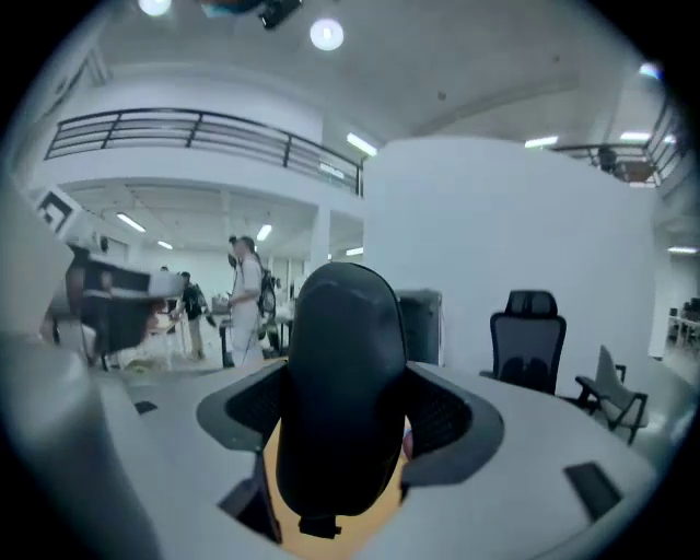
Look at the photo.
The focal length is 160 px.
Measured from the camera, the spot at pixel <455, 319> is 161 centimetres away.
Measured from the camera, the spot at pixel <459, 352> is 153 centimetres away.
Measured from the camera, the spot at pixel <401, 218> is 218 centimetres away.
